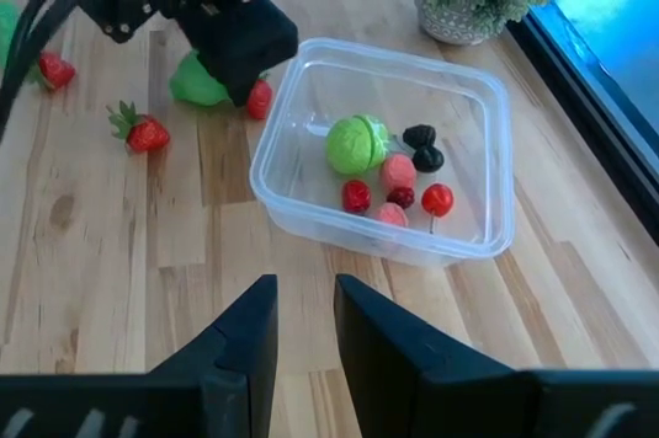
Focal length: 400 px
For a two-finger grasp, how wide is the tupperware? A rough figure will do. 171 millimetres.
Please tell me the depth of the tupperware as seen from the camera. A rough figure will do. 350 millimetres.
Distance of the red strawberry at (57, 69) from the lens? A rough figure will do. 361 millimetres.
